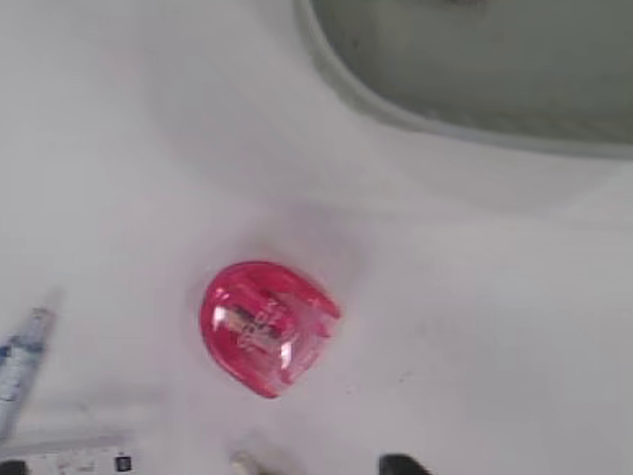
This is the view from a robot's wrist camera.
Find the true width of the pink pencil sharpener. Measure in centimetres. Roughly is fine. 4 cm.
